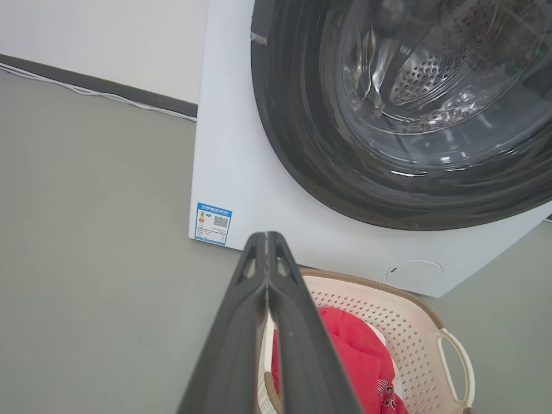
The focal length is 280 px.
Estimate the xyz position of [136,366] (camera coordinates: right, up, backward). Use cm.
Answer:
(-22.7, -26.0, -43.6)

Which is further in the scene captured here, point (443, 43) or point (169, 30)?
point (169, 30)

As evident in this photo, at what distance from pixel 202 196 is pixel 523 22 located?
21.24 inches

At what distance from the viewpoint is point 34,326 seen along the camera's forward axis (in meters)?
0.44

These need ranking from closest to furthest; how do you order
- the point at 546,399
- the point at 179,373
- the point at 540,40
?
the point at 540,40 → the point at 179,373 → the point at 546,399

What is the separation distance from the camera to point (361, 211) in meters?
0.47

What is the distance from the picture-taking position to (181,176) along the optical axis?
819 millimetres

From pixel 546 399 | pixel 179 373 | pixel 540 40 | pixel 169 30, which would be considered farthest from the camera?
pixel 169 30

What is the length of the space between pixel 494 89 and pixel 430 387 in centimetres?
46.2

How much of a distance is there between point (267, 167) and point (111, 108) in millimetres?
771

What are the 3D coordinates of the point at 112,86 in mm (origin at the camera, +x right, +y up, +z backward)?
(-615, 453, -1049)

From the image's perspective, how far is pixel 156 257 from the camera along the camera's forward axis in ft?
2.01

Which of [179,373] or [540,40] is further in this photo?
[179,373]

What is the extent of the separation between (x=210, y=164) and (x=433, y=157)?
0.37 metres

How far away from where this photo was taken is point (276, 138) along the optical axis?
41.5 cm

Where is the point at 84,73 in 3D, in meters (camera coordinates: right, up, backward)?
(-0.742, 0.516, -1.072)

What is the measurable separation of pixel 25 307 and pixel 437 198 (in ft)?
2.34

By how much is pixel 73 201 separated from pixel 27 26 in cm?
83.9

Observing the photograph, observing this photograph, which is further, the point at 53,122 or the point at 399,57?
the point at 53,122

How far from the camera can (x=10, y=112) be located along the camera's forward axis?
0.79m

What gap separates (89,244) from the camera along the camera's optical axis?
23.10 inches

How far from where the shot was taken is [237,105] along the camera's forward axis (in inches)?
16.77

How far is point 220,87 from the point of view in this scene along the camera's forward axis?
0.41m
